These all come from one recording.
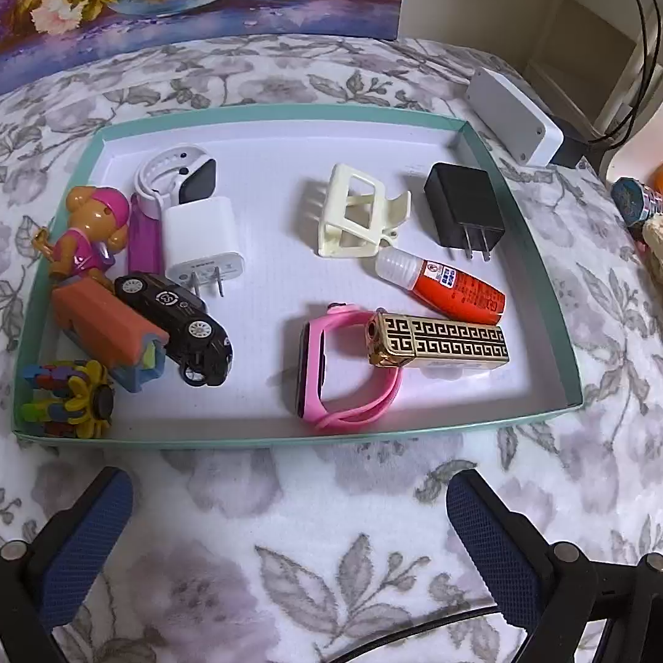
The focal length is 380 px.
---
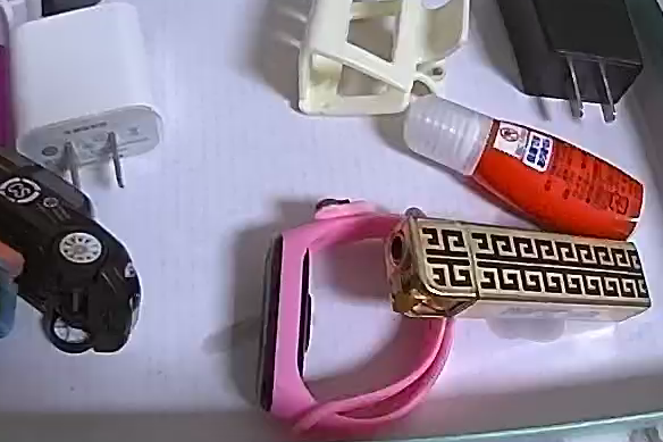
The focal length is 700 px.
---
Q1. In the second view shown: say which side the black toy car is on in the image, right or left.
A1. left

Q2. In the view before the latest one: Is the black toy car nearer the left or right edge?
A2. left

